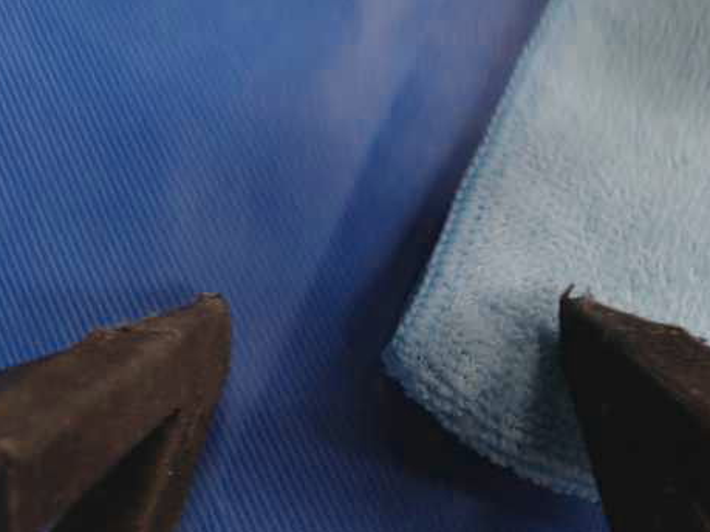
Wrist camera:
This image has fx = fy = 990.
**What's the z-distance of the surface at (50, 203) from the camera? A rough figure will do.**
That's 16 centimeters.

**What's the z-distance of the surface at (228, 415) from the camera? A rough figure will do.**
That's 15 centimeters.

**What's the z-distance of the surface at (548, 467) from the camera? A rough figure will do.**
That's 16 centimeters.

